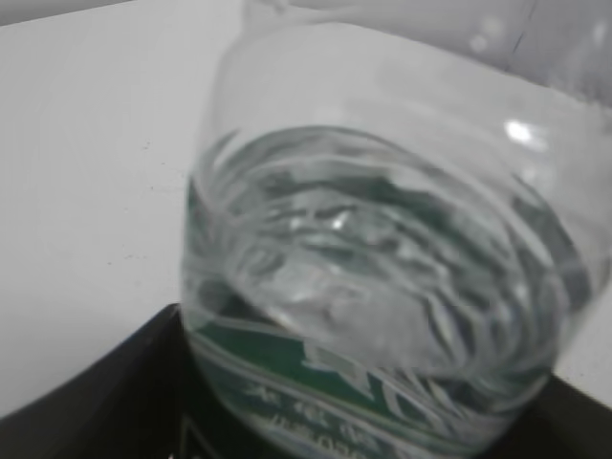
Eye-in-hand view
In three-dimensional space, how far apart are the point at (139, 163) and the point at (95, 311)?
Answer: about 8.5 cm
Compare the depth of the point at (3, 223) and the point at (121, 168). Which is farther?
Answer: the point at (121, 168)
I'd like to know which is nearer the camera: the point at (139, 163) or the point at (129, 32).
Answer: the point at (139, 163)
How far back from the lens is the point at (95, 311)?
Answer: about 14.5 cm
